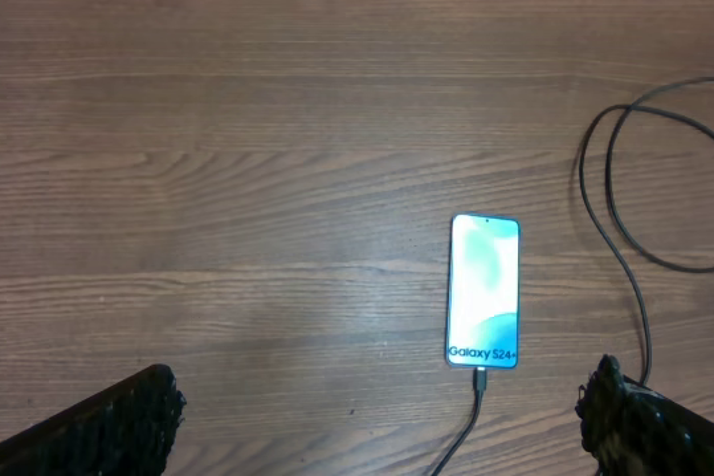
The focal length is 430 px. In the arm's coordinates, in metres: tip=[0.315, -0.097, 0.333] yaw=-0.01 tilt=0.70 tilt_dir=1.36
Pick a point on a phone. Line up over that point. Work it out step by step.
Phone: at (484, 302)
Going straight down, the gripper lands at: (330, 349)
Offset right in the image ≈ 0.157 m
Offset up in the image ≈ 0.048 m
Image right, in the arm's axes = (cos(yaw), sin(yaw)) = (cos(-0.01), sin(-0.01)) = (1.000, -0.010)
Image up, in the arm's axes = (-sin(yaw), cos(yaw)) = (0.010, 1.000)
Move = offset right * image right + offset up * image up = 0.157 * (1.000, -0.010) + 0.048 * (0.010, 1.000) = (0.157, 0.046) m
Target = tip + move = (0.315, -0.097) + (0.157, 0.046) = (0.472, -0.051) m
Length of the move = sqrt(0.157^2 + 0.046^2) = 0.164 m
Lined up before the move (within 0.02 m)? 0.164 >= 0.02, so no
